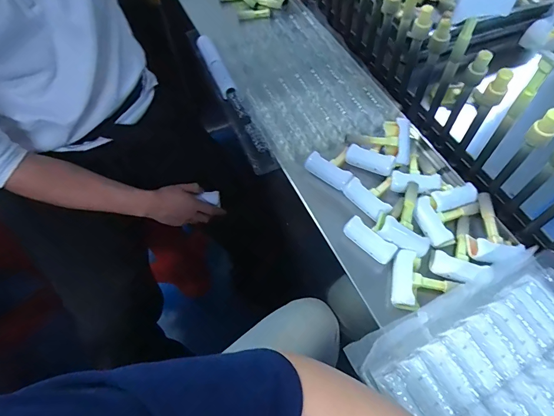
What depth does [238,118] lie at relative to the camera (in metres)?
0.595

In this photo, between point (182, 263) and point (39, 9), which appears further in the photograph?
point (182, 263)

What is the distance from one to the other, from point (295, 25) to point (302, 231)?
71.0 cm

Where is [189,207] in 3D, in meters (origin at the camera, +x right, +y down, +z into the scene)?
(-0.176, -0.002, 0.733)

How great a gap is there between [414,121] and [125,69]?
53.1cm

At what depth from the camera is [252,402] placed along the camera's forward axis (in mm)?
238

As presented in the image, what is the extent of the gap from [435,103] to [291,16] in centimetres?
38.4

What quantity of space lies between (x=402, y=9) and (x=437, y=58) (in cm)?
10.1

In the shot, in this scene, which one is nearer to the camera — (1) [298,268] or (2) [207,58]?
(2) [207,58]

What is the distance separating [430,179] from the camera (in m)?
0.527

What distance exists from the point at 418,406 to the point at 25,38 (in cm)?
64.9

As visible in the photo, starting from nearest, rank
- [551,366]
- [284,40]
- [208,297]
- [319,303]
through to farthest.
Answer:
[551,366]
[319,303]
[284,40]
[208,297]

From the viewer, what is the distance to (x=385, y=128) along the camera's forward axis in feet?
1.901

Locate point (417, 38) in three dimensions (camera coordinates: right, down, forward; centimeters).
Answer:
(21.3, -25.8, 52.1)

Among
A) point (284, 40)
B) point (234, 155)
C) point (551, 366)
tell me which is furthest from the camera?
point (234, 155)

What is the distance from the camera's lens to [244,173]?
42.60 inches

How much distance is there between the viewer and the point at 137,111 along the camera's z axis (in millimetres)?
732

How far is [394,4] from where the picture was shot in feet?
1.785

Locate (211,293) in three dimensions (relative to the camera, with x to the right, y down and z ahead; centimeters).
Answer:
(-22.5, 30.0, 125.4)

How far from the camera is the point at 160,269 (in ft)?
3.544

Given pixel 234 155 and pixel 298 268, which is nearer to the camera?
pixel 234 155

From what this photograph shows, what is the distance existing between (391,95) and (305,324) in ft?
1.436

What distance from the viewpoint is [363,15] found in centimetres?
63.7
